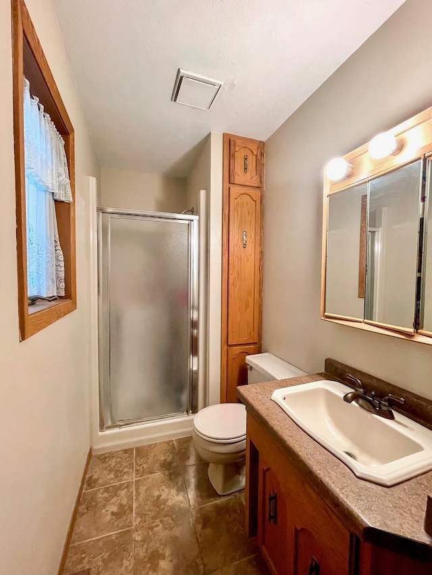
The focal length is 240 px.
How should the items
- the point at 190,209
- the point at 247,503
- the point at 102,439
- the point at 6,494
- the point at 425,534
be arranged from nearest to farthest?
1. the point at 425,534
2. the point at 6,494
3. the point at 247,503
4. the point at 102,439
5. the point at 190,209

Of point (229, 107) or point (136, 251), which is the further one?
point (136, 251)

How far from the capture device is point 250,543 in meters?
1.21

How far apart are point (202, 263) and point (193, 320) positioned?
51 cm

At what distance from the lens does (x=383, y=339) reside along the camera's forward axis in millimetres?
1085

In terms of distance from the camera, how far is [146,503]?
141 cm

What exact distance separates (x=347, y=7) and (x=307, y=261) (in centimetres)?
116

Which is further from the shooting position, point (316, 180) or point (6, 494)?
point (316, 180)

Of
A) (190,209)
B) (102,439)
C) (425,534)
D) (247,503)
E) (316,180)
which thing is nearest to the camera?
(425,534)

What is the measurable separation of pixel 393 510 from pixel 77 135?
214cm

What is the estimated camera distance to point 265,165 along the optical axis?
2043 mm

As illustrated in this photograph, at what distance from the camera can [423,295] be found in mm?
913

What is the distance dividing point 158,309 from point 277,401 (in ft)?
4.26

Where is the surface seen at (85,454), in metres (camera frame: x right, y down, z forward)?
(-0.90, 1.15, 1.65)

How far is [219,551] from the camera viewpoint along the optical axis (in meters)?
1.17

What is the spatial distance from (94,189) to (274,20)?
56.4 inches

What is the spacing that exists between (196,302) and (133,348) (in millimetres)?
651

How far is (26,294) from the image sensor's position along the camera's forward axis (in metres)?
0.73

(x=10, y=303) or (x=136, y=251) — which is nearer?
(x=10, y=303)

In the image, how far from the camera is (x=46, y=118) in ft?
3.40

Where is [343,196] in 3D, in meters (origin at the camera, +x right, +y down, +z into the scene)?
(0.67, -0.48, 1.25)

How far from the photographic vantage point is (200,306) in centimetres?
209

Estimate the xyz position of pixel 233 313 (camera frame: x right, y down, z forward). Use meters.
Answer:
(0.15, 0.22, 2.03)
